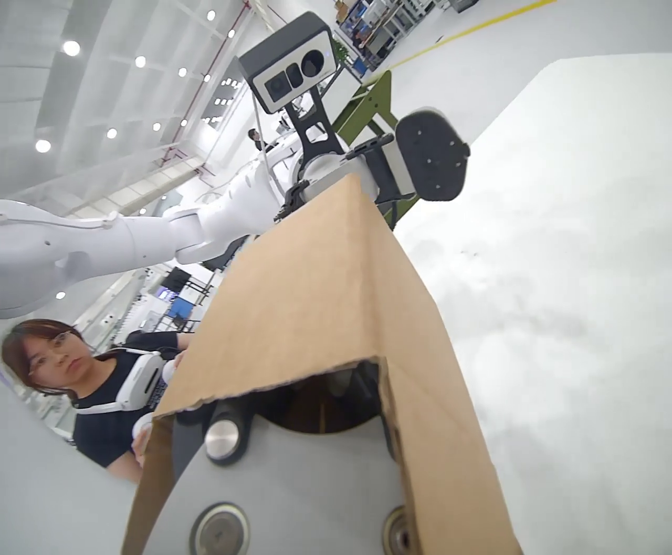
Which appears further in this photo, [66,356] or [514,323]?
[66,356]

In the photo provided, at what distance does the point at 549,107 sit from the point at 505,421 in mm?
452

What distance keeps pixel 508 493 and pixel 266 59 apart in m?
0.390

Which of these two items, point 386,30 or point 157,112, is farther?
point 157,112

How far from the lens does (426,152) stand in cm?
15.3

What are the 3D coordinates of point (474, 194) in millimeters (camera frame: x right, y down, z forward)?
(249, -115, 410)

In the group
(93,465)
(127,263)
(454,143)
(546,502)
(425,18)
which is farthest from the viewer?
(425,18)

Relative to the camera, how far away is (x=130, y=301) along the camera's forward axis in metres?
3.893

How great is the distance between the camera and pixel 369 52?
168.25 inches

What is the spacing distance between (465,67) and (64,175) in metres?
5.308

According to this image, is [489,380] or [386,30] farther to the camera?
[386,30]

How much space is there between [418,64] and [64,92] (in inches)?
177.64

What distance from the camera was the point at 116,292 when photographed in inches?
150.89

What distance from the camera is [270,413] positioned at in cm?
6.9

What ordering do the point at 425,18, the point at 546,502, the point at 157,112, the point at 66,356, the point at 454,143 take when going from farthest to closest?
1. the point at 157,112
2. the point at 425,18
3. the point at 66,356
4. the point at 546,502
5. the point at 454,143

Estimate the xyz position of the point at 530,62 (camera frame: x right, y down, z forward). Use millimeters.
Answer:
(1227, -1195, 1357)

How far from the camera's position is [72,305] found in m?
3.471

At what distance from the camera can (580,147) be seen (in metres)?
0.287

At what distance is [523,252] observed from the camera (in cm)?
29.3

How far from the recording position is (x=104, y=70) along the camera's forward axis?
3.206m

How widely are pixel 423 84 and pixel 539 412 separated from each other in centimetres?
315.5

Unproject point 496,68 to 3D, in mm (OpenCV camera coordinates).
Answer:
(1187, -1353, 1619)

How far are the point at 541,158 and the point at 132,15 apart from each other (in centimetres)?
515.1
